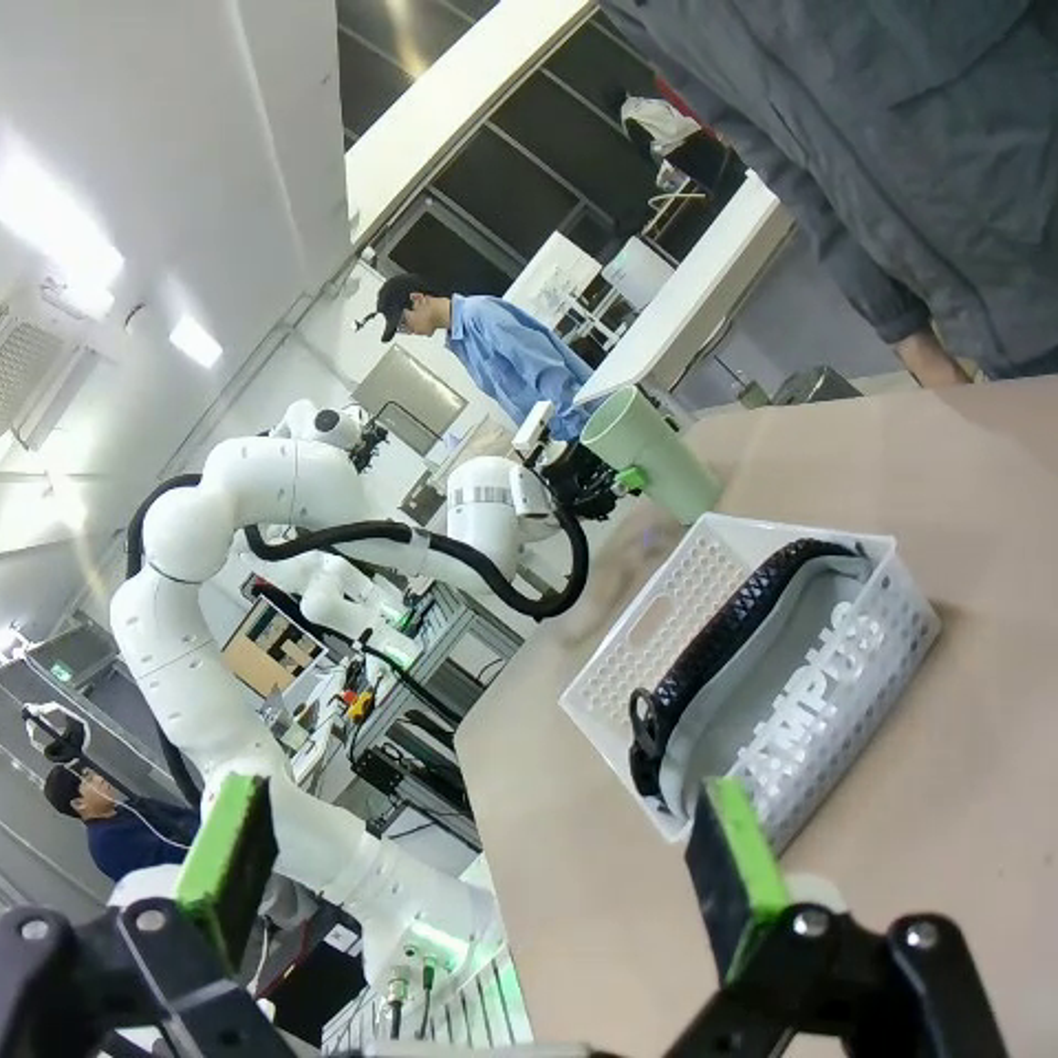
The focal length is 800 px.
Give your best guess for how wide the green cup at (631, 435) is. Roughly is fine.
7cm, roughly.

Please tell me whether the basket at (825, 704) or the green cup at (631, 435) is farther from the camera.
I think the green cup.

